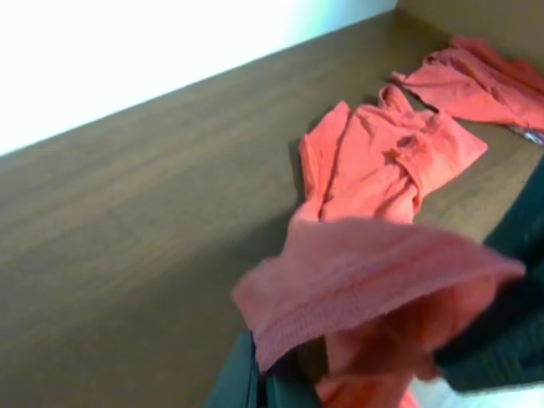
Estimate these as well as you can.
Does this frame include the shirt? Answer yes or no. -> yes
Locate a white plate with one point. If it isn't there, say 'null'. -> null
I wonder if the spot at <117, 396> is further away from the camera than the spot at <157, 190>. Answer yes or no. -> no
